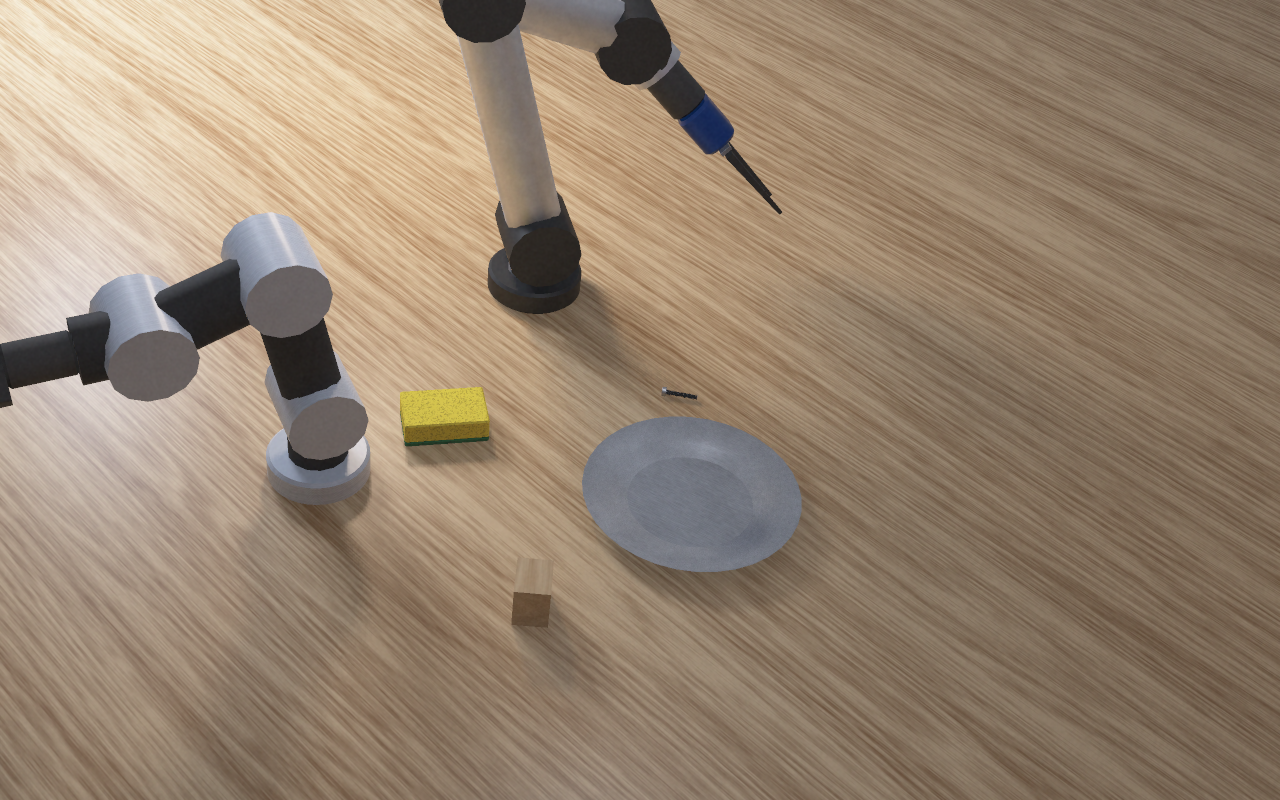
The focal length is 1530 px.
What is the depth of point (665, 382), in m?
2.044
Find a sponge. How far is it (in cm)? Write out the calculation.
Pixel: (444, 416)
Endpoints: (401, 419), (487, 413)
Size in the image = √((487 − 401)² + (419 − 413)²) = 86 px
True size ≈ 10.6 cm
Distance = focal length × true size ÷ size in the image = 1530 × 10.6 ÷ 86 = 188.6 cm
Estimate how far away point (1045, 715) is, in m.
1.681
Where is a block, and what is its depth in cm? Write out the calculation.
Pixel: (532, 592)
Endpoints: (529, 625), (535, 559)
Size in the image = √((535 − 529)² + (625 − 559)²) = 66 px
True size ≈ 7.3 cm
Distance = focal length × true size ÷ size in the image = 1530 × 7.3 ÷ 66 = 169.2 cm
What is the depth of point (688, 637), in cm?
171.2
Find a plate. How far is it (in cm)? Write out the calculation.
Pixel: (691, 494)
Endpoints: (585, 467), (798, 520)
Size in the image = √((798 − 585)² + (520 − 467)²) = 219 px
True size ≈ 26.7 cm
Distance = focal length × true size ÷ size in the image = 1530 × 26.7 ÷ 219 = 186.5 cm
